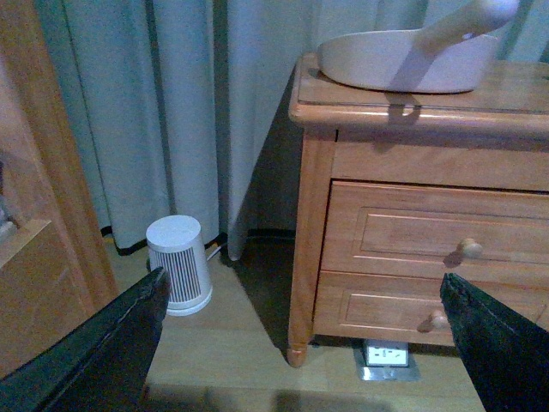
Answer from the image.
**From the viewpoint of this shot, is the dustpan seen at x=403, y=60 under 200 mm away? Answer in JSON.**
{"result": false}

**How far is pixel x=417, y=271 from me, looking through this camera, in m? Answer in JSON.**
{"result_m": 0.464}

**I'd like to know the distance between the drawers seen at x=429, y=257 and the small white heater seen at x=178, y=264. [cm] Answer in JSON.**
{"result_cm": 47.0}

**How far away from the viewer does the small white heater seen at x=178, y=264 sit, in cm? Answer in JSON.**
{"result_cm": 69.4}

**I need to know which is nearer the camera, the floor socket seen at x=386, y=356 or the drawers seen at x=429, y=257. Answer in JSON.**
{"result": "drawers"}

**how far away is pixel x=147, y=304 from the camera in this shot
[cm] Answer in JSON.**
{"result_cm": 8.5}

